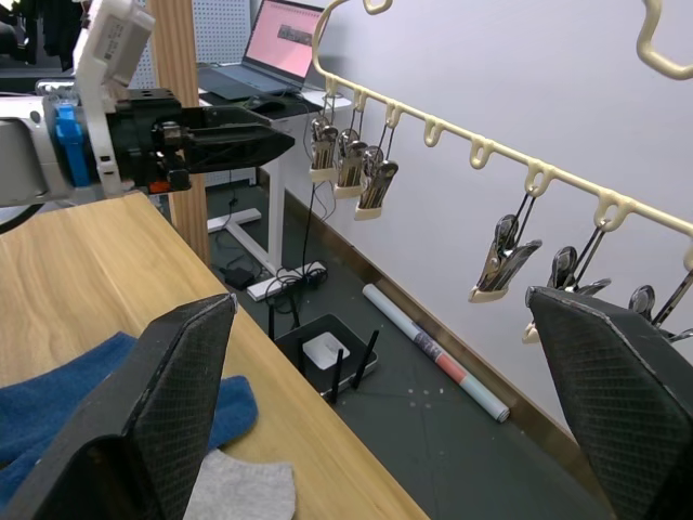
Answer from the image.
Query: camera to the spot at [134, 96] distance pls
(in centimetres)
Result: 24.2 cm
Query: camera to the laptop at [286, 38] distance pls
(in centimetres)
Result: 129.2 cm
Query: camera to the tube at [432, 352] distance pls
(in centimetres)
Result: 124.6 cm
